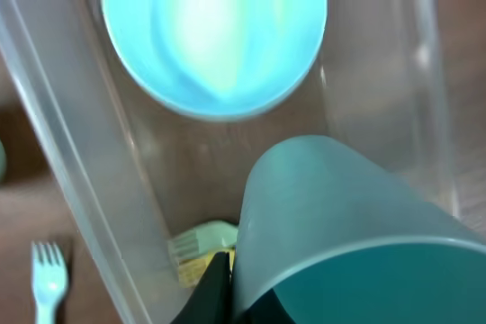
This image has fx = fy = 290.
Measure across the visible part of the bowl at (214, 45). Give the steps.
Physical span ≈ 10.4 cm
Edge pixels: (121, 60), (314, 60)
Apparent span = 314 − 121 = 193 px
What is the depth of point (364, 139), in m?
0.248
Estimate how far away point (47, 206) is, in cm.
22.3
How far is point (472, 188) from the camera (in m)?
0.271
